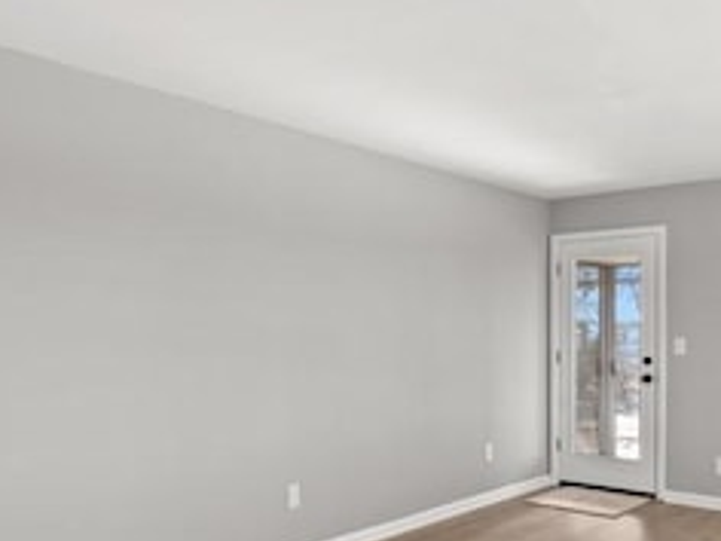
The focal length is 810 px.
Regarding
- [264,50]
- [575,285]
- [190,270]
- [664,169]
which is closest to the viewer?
[264,50]

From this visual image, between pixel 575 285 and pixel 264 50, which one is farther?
pixel 575 285

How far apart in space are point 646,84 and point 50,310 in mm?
2765

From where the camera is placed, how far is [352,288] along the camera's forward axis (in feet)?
15.7

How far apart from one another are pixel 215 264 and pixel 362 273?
1.12m

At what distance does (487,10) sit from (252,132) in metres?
1.70

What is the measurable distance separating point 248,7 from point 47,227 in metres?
1.25

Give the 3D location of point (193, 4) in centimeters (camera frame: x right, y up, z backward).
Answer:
(-58, 91, -285)

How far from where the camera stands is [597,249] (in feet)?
21.0

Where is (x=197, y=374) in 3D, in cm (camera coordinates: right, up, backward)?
(-79, -51, -387)

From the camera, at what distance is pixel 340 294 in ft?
15.4

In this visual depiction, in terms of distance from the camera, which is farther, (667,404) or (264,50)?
(667,404)

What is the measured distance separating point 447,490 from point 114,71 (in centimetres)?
343

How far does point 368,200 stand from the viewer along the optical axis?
16.2 ft

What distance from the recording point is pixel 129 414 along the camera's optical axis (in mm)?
3579

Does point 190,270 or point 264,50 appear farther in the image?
point 190,270

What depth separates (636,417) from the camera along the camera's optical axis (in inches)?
242

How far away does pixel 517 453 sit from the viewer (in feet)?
20.2

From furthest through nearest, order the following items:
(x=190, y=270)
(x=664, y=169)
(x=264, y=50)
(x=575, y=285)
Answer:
(x=575, y=285) → (x=664, y=169) → (x=190, y=270) → (x=264, y=50)

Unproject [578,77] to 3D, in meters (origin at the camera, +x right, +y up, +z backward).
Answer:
(0.95, 0.83, -3.60)

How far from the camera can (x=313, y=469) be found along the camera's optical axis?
4.45 meters

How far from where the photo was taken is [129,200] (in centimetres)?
365

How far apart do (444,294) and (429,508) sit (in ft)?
4.71
